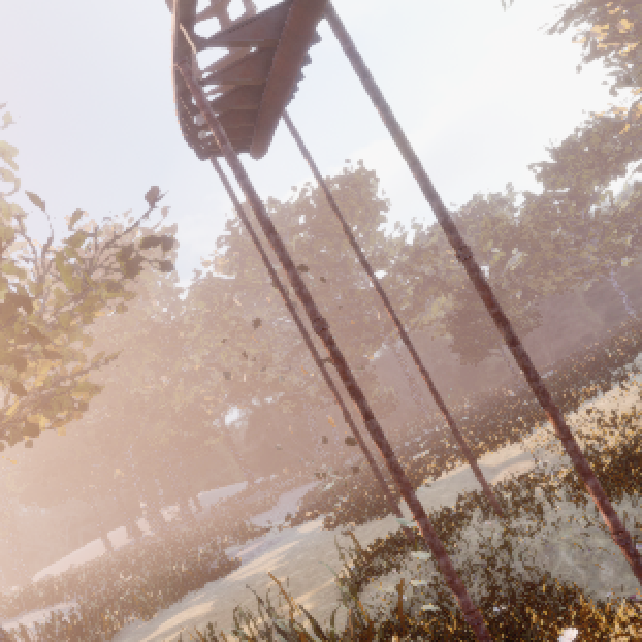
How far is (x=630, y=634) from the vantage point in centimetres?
895

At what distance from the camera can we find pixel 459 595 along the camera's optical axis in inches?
307

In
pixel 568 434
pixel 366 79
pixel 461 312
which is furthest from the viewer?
pixel 461 312

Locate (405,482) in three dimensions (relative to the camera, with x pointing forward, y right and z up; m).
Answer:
(8.04, 1.00, -2.01)

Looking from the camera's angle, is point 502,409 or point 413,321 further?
point 413,321

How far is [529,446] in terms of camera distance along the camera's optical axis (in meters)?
24.8

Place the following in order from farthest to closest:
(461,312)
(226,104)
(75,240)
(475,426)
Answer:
1. (461,312)
2. (475,426)
3. (75,240)
4. (226,104)

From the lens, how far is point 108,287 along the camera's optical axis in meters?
20.1

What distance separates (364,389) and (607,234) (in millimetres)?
27758

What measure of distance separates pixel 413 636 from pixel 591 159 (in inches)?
2512

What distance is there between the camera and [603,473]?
15373 millimetres

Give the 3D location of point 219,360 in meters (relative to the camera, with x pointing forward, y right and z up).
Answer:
(73.12, -11.59, -4.74)

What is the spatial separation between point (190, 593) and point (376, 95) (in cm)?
2443

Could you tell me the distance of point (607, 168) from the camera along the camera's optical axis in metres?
62.7

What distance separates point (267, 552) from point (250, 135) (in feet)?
71.5

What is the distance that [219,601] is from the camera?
2176 cm

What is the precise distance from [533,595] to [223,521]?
4541 centimetres

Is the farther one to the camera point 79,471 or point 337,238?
point 337,238

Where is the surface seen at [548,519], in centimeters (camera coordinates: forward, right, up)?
(1358, 455, -411)

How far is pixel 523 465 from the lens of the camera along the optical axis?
23.0 metres

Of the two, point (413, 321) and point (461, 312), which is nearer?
point (461, 312)

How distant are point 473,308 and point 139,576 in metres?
32.2

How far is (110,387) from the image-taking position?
55747mm
